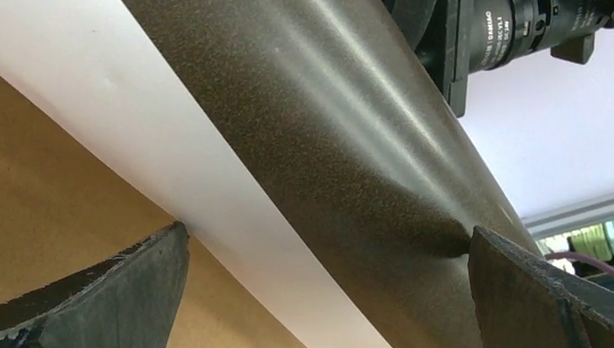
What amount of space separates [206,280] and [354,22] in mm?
154

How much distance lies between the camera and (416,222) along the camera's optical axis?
0.443ft

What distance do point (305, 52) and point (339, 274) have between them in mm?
66

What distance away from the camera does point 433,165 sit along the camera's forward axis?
0.13m

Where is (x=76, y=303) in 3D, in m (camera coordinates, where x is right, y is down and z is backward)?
(-0.040, 0.022, -0.087)

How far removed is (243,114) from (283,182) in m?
0.02

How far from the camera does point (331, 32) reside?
4.45 inches

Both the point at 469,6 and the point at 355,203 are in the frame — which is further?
the point at 469,6

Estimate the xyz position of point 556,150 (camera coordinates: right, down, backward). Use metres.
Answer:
(0.337, -0.032, -0.645)

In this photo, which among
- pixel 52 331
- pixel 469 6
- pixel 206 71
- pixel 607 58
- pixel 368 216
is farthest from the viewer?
pixel 607 58

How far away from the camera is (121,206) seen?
0.21m

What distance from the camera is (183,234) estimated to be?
5.63 inches

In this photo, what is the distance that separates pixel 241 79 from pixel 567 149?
647mm

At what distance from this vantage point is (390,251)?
0.14 meters

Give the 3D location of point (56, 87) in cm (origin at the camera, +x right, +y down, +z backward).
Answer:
(-5.9, -2.1, -11.8)

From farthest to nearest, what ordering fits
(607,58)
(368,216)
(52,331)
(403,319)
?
(607,58), (403,319), (368,216), (52,331)

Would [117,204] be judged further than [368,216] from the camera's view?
Yes

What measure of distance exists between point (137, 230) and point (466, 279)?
13.6 cm

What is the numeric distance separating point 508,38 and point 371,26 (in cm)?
15.3

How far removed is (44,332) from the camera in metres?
0.07

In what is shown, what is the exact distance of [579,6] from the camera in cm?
25.0

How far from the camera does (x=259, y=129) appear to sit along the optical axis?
117mm
